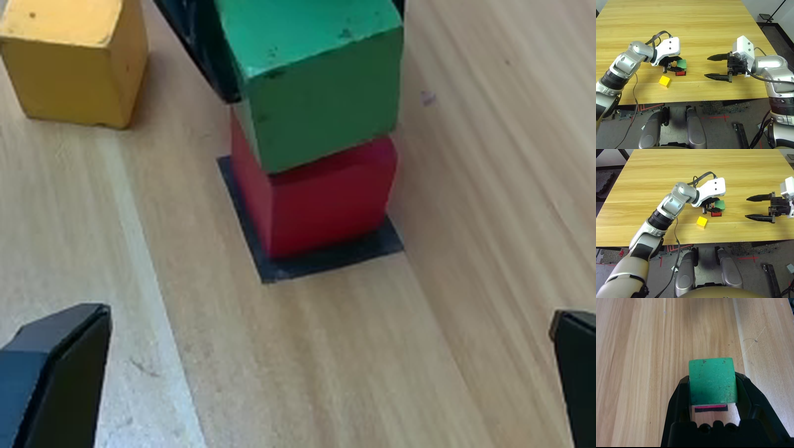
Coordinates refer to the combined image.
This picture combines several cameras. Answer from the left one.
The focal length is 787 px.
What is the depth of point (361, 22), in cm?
18.5
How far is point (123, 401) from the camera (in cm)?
22.9
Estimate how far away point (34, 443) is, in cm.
9.0
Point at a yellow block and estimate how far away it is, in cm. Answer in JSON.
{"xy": [74, 36], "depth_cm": 24.9}
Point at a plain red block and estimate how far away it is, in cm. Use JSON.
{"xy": [317, 199], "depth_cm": 23.3}
